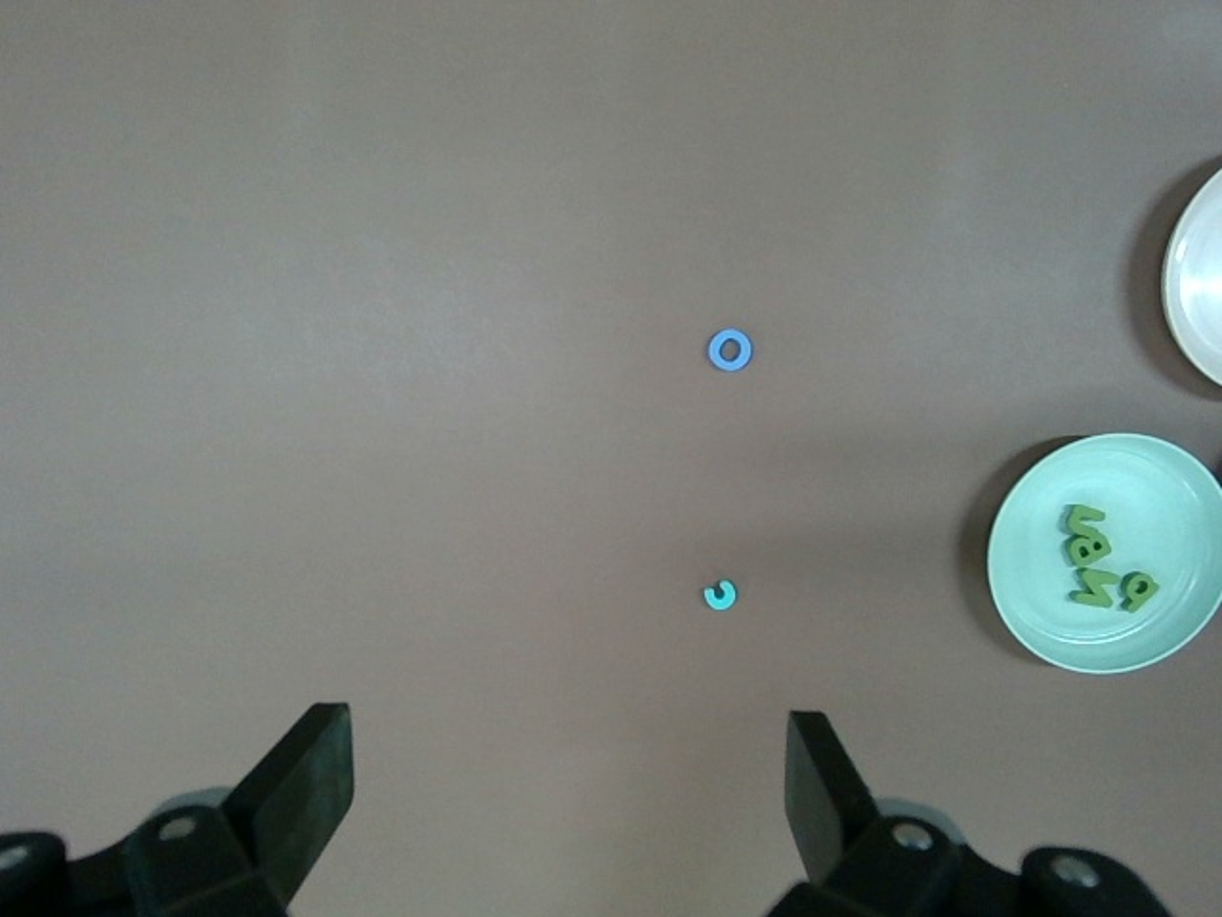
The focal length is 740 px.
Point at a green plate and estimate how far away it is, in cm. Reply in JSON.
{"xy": [1159, 497], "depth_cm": 60.4}
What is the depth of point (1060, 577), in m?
0.61
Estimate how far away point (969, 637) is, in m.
0.63
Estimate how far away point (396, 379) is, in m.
0.61
